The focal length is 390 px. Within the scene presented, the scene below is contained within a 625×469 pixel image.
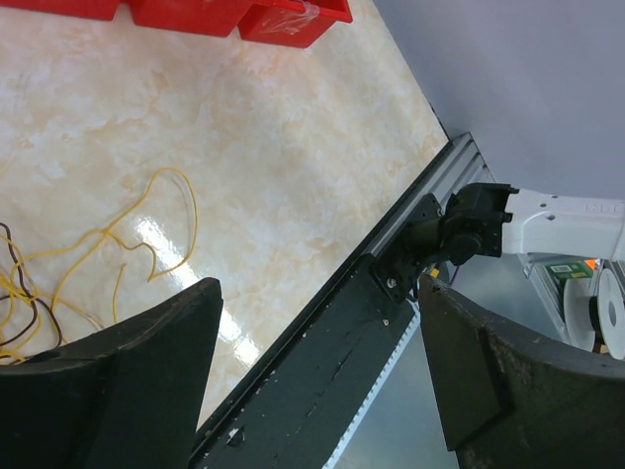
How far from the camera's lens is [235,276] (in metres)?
0.389

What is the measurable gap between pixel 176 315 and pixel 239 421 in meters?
0.302

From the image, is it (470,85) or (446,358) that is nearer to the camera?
(446,358)

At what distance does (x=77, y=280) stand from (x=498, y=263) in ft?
2.210

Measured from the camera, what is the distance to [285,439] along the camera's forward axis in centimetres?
38.2

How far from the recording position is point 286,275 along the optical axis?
1.400 feet

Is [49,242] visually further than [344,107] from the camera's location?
No

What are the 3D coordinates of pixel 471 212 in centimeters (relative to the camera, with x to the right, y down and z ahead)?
(18.4, -2.6, 44.5)

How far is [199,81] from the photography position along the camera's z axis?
405 mm

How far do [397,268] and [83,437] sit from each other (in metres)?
0.484

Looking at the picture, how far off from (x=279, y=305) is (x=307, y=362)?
0.070 m

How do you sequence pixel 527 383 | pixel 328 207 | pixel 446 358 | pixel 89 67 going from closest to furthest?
pixel 527 383, pixel 446 358, pixel 89 67, pixel 328 207

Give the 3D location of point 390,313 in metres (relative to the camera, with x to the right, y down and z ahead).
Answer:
(0.102, 0.103, 0.507)

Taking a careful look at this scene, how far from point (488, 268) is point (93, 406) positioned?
717 mm

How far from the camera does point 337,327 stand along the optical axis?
453mm

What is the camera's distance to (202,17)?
0.385 metres

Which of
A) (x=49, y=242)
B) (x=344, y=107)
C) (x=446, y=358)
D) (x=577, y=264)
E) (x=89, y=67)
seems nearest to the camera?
(x=446, y=358)

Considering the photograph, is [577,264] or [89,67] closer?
[89,67]

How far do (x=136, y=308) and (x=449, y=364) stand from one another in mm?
288

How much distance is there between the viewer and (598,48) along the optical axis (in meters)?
0.558

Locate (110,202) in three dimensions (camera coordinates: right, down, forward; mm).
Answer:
(-173, -27, 330)

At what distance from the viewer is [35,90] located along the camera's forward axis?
1.020 ft

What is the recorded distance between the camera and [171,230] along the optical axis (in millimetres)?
358
